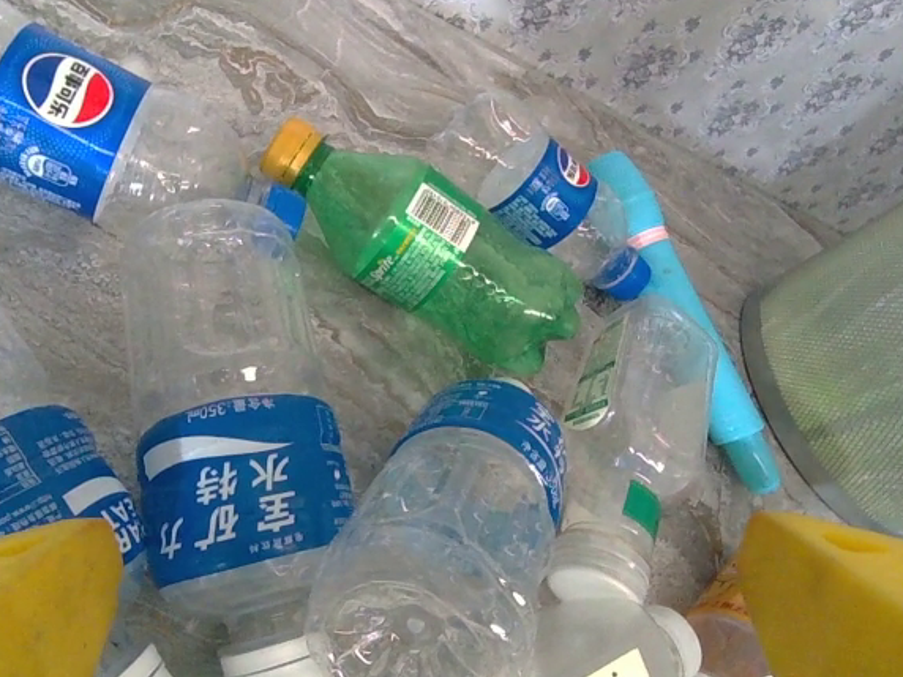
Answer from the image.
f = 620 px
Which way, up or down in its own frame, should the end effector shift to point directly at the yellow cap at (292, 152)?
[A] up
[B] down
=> A
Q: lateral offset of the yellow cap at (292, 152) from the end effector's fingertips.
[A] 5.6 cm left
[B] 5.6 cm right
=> A
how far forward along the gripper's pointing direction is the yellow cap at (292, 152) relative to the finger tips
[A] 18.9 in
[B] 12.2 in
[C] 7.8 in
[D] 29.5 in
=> C
